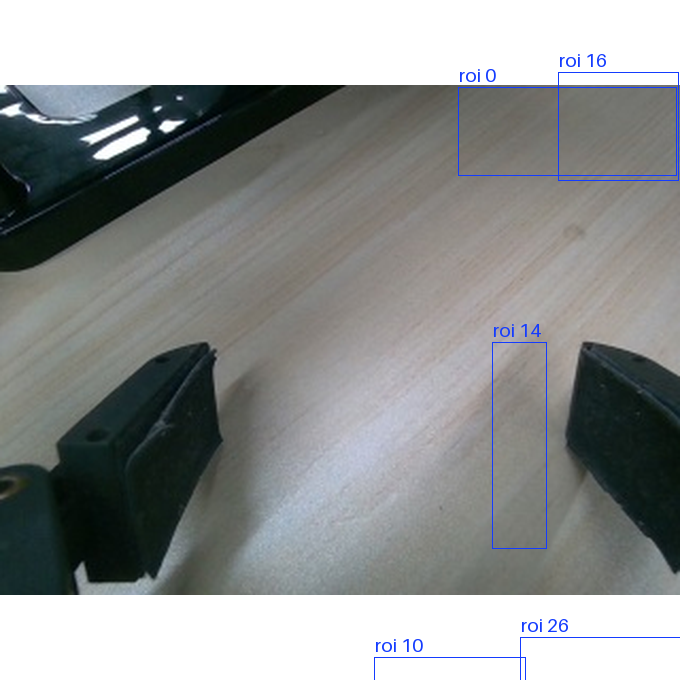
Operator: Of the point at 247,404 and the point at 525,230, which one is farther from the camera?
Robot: The point at 525,230
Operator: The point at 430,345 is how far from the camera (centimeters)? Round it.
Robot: 11 centimetres
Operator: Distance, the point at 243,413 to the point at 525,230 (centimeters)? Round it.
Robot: 9 centimetres
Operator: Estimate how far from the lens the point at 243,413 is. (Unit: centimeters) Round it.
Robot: 11 centimetres
